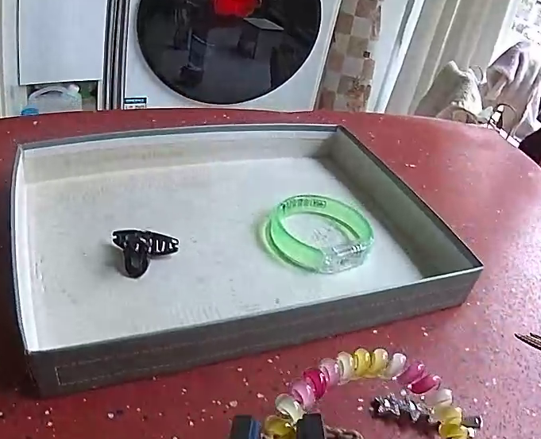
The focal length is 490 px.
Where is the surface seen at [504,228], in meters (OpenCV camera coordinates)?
(0.230, 0.002, 0.445)

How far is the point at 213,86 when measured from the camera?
4.388 ft

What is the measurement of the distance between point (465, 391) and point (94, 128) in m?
0.398

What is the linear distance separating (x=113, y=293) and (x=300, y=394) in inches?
7.12

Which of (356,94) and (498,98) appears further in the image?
(356,94)

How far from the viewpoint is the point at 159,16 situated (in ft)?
3.820

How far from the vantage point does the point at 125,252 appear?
0.293 metres

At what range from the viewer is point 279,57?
134.8cm

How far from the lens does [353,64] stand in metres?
1.480

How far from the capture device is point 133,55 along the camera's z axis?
1.205 meters

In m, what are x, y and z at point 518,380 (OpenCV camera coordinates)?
(0.166, 0.102, 0.283)

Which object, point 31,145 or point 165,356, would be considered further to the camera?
point 31,145

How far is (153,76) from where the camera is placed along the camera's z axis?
126.3 centimetres

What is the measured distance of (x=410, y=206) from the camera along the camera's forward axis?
15.19 inches

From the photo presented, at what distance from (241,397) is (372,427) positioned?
0.234 feet

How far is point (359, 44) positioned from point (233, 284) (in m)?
1.322

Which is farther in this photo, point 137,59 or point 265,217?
point 137,59

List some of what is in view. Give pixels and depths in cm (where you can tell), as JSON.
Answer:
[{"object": "green bangle", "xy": [314, 244]}, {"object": "grey tray", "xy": [242, 344], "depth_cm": 25.3}, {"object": "black clip", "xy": [144, 245], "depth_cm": 29.7}, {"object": "silver hair clip", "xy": [406, 408], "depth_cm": 24.3}]
